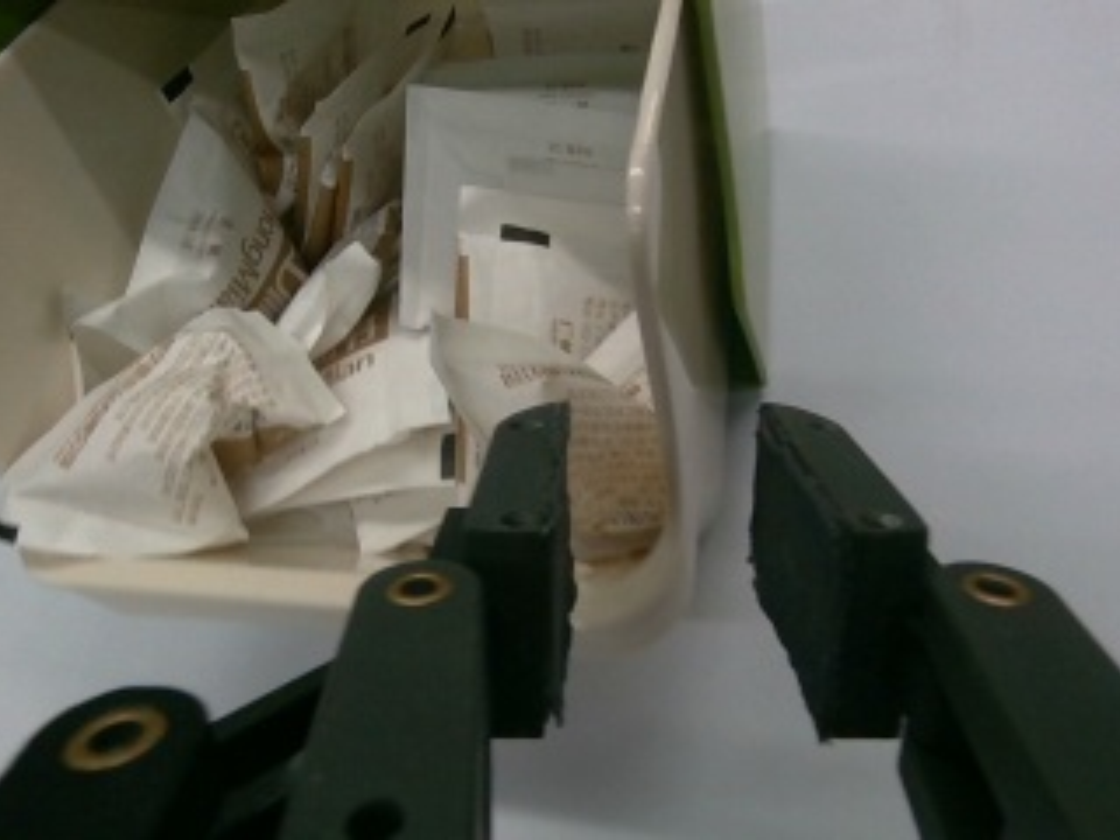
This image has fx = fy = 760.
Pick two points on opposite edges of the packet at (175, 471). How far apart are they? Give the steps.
True size ≈ 4.0 cm
Opposite edges: (109, 378), (225, 541)
Size in the image = √((225 - 109)² + (541 - 378)²) = 200 px
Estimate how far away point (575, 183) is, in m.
0.171
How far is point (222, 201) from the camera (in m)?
0.176
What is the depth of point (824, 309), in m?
0.216
